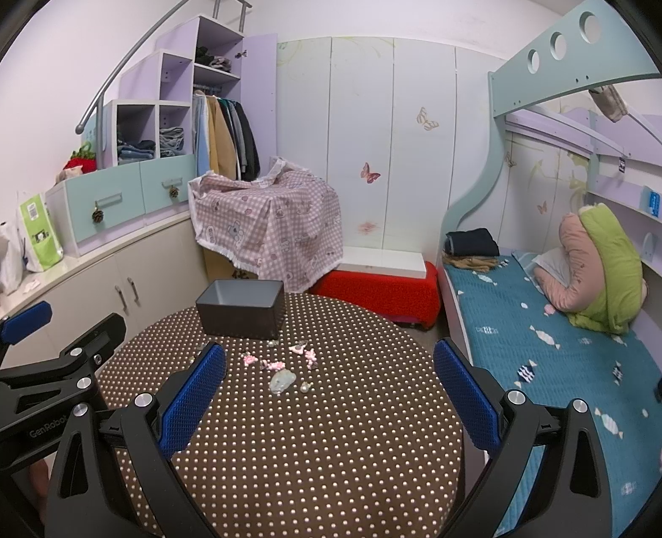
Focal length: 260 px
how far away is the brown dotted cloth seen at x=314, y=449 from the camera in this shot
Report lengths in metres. Around 0.244 m
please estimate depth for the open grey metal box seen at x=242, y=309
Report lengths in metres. Around 0.399 m
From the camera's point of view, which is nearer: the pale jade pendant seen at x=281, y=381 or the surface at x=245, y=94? The pale jade pendant seen at x=281, y=381
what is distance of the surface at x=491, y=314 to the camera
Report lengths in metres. Around 0.957 m
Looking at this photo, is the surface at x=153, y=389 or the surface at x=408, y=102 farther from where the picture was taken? The surface at x=408, y=102
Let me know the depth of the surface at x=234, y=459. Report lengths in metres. Around 0.223 m
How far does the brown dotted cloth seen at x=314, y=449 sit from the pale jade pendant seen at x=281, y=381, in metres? Around 0.113 m
